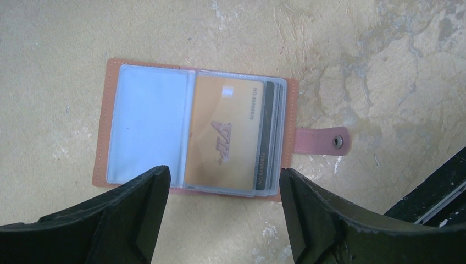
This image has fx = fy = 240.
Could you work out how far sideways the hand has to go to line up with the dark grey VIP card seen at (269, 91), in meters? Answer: Probably 0.034 meters to the right.
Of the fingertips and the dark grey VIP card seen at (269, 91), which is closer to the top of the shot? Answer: The dark grey VIP card seen at (269, 91) is closer to the top edge than the fingertips.
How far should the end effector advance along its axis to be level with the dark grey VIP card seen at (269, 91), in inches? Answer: Around 2.7 inches to go.
